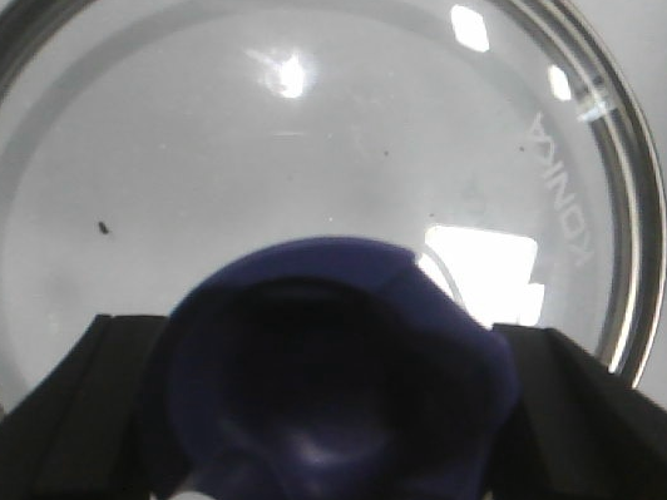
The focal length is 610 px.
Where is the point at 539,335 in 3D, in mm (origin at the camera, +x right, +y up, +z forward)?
(35, -14, 105)

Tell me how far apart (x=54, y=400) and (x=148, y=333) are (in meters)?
0.019

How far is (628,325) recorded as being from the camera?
0.171 meters

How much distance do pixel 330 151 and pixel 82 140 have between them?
6.1 cm

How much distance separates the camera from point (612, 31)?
0.157m

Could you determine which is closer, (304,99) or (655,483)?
(655,483)

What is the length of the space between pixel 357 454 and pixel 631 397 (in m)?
0.038

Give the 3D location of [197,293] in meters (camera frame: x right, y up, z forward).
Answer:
(-0.019, -0.006, 0.086)

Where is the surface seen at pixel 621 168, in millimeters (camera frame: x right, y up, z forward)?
(76, 22, 164)

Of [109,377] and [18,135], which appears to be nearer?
[109,377]

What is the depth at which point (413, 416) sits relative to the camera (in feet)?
0.290

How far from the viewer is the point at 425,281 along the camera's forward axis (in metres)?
0.089

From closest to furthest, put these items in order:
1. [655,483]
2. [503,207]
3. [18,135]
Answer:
[655,483] → [18,135] → [503,207]

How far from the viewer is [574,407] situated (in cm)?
9.0

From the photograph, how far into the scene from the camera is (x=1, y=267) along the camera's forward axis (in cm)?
15.3

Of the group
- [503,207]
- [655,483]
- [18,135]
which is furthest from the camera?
[503,207]

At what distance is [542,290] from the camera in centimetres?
17.5

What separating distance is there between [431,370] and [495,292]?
0.303 ft

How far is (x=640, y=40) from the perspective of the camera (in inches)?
6.25

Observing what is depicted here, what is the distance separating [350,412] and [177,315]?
0.028 m

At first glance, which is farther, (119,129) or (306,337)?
(119,129)

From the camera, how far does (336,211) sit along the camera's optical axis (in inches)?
6.37

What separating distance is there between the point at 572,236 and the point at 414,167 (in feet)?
0.162
